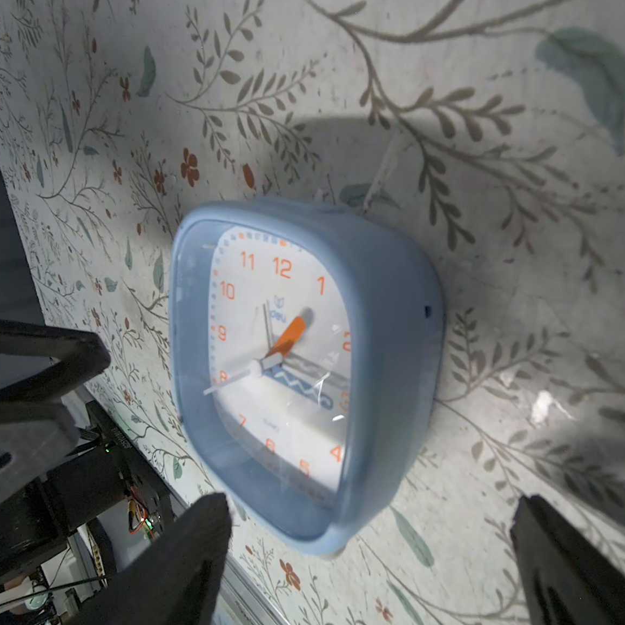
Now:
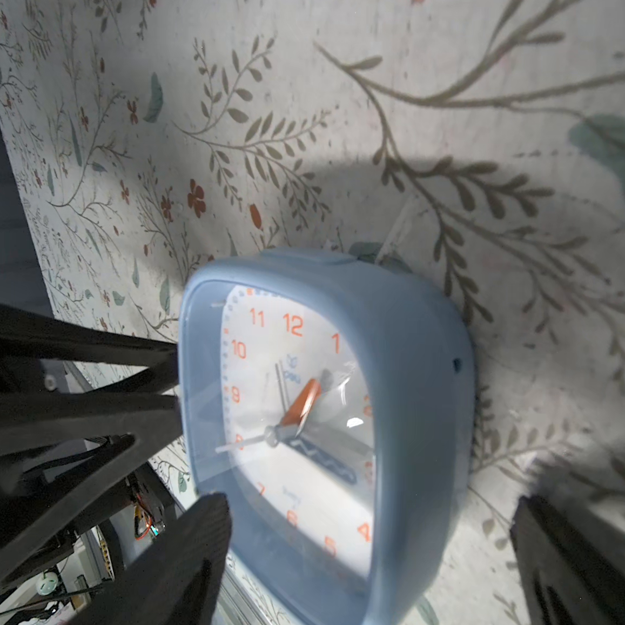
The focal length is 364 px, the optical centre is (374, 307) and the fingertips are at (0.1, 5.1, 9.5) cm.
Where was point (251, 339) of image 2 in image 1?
[241, 281]
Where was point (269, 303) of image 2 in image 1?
[260, 247]
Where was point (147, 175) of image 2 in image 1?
[140, 151]
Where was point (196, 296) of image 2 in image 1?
[188, 238]
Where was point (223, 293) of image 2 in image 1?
[214, 235]
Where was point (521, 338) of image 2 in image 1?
[501, 254]
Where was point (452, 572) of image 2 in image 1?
[445, 504]
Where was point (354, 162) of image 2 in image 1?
[342, 107]
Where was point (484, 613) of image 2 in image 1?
[476, 540]
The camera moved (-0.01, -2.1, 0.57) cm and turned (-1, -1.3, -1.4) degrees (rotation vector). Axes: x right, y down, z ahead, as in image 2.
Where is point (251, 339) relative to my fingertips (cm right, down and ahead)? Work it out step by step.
Match in image 1: (241, 281)
Lens distortion: small
Corrected for the turn = (241, 281) rotated by (1, 1.3, 1.4) degrees = (251, 272)
Disparity in y = 272 - 339 = -67 px
Pixels from centre = 272 - 307 = -35 px
Depth = (focal length · move down - pixels from centre · move ahead) / disparity = (364 · (-2.1) - (-35) · 0.57) / (-67) = (-764.4 - (-19.95)) / (-67) = -744.45 / (-67) = 11.1 cm
Right of the camera = (x - centre x) · depth / focal length = (251 - 374) · 11.1 / 364 = -3.8 cm
Down from the camera = (y - centre y) · depth / focal length = (339 - 307) · 11.1 / 364 = 1.0 cm
Offset = (right, down, depth) - fingertips = (-3.8, 1.0, 11.1) - (0.1, 5.1, 9.5) = (-3.9, -4.1, 1.6) cm
If I closed now, would that point be between the fingertips? no
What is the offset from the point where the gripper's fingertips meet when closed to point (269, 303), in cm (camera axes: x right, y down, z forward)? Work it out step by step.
Match in image 1: (260, 247)
Lens distortion: small
Corrected for the turn = (260, 247) rotated by (1, 1.3, 1.4) degrees = (270, 238)
Disparity in y = 238 - 303 = -65 px
Pixels from centre = 238 - 307 = -69 px
Depth = (focal length · move down - pixels from centre · move ahead) / disparity = (364 · (-2.1) - (-69) · 0.57) / (-65) = (-764.4 - (-39.33)) / (-65) = -725.07 / (-65) = 11.2 cm
Right of the camera = (x - centre x) · depth / focal length = (269 - 374) · 11.2 / 364 = -3.2 cm
Down from the camera = (y - centre y) · depth / focal length = (303 - 307) · 11.2 / 364 = -0.1 cm
Offset = (right, down, depth) - fingertips = (-3.2, -0.1, 11.2) - (0.1, 5.1, 9.5) = (-3.3, -5.2, 1.7) cm
If I closed now, would that point be between the fingertips? no
